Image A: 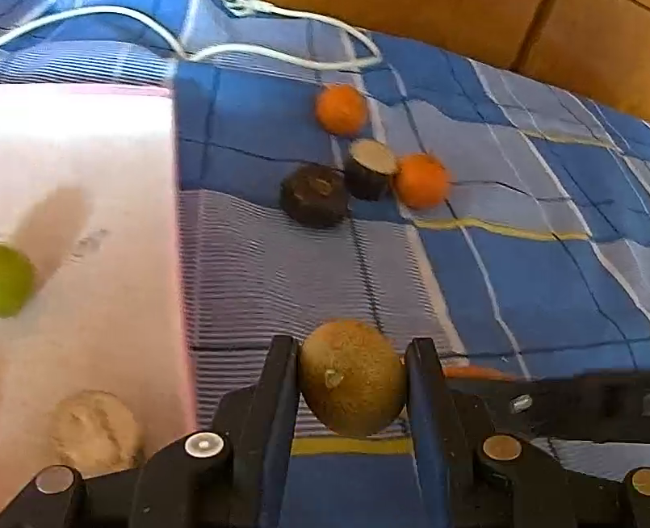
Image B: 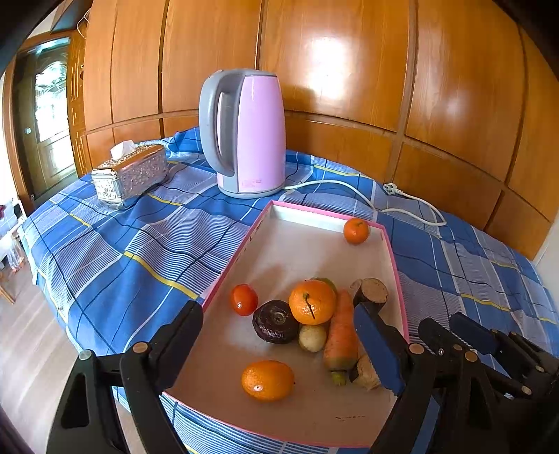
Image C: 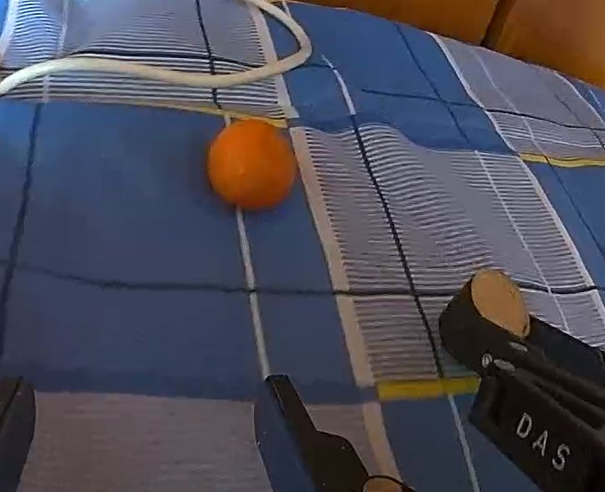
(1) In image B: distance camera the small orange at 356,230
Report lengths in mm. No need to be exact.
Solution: Depth: 287 millimeters.
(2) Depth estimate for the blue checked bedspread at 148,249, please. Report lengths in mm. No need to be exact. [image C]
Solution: Approximately 203 millimeters.
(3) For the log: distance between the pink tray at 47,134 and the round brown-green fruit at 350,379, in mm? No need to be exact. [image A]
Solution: It comes to 268 millimeters.
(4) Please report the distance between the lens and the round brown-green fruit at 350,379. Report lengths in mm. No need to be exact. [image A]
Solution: The camera is 106 millimeters from the round brown-green fruit at 350,379.
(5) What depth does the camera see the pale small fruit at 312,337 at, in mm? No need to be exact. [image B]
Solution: Roughly 166 millimeters from the viewpoint.
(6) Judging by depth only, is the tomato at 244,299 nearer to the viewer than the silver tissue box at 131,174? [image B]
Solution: yes
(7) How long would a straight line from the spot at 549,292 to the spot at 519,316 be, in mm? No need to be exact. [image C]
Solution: Close to 77 millimeters.
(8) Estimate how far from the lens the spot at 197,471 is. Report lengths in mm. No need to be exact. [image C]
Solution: Depth: 154 millimeters.
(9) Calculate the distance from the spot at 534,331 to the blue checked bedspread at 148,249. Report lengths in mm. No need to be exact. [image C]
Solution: About 164 millimeters apart.
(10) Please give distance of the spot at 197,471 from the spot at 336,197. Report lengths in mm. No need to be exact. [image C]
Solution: I'd say 149 millimeters.
